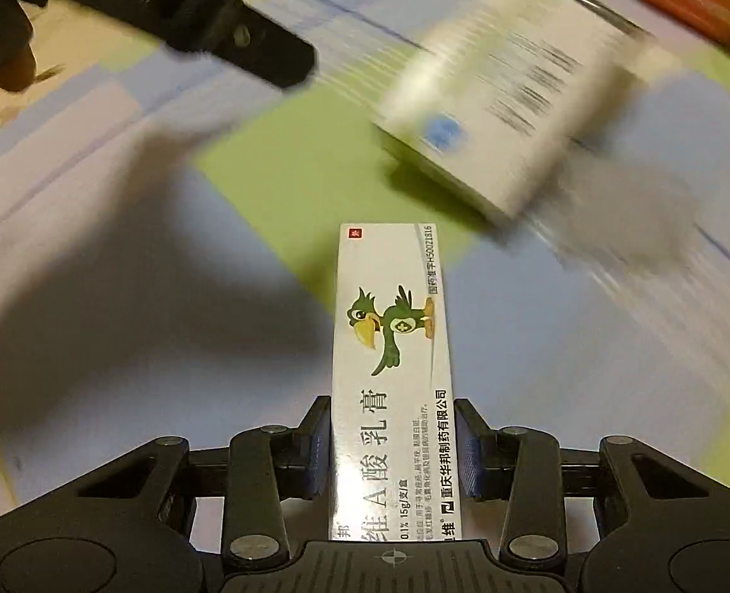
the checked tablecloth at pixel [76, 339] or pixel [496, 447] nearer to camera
pixel [496, 447]

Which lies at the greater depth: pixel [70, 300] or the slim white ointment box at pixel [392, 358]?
pixel [70, 300]

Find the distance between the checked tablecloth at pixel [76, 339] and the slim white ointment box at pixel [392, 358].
around 15.3 centimetres

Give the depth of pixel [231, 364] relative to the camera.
around 18.6 centimetres

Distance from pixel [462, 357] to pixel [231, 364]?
around 9.2 centimetres

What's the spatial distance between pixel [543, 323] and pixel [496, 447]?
around 10.2 centimetres

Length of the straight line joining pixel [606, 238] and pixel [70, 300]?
around 26.4 centimetres

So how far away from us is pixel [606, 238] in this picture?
around 20.8 centimetres

